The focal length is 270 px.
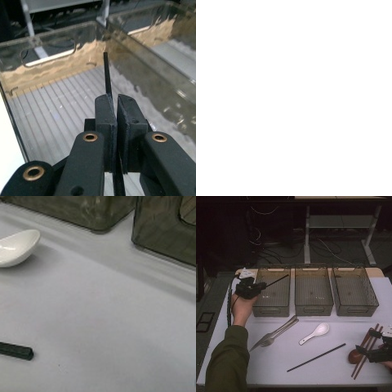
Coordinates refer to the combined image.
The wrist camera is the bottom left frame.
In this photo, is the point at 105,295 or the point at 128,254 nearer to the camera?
the point at 105,295

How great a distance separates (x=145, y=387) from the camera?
0.15 meters

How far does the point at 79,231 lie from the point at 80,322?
108 mm

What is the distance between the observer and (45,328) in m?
0.17

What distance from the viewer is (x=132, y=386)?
0.15m

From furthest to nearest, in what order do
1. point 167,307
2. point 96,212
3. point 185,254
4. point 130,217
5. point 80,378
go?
point 130,217 → point 96,212 → point 185,254 → point 167,307 → point 80,378

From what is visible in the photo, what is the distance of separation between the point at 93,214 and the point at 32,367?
0.15m

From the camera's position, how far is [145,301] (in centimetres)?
19.3

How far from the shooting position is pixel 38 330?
0.17 meters

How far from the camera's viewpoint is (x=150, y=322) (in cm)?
18.0

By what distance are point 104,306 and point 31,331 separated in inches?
2.05

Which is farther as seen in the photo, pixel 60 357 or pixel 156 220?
pixel 156 220

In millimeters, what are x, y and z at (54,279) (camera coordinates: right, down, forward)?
(-34, -12, 211)

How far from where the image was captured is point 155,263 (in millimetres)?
220

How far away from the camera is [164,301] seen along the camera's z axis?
0.631ft

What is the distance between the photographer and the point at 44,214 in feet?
0.92

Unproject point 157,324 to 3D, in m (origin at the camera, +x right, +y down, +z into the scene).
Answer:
(0.036, 0.019, 0.178)

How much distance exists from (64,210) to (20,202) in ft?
0.21

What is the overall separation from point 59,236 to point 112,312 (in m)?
0.10

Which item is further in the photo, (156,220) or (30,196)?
(30,196)

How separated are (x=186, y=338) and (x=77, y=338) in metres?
0.06

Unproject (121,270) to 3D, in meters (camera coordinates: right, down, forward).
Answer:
(0.017, -0.018, 0.216)

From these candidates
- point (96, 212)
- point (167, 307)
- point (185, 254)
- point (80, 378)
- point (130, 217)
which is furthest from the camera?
point (130, 217)
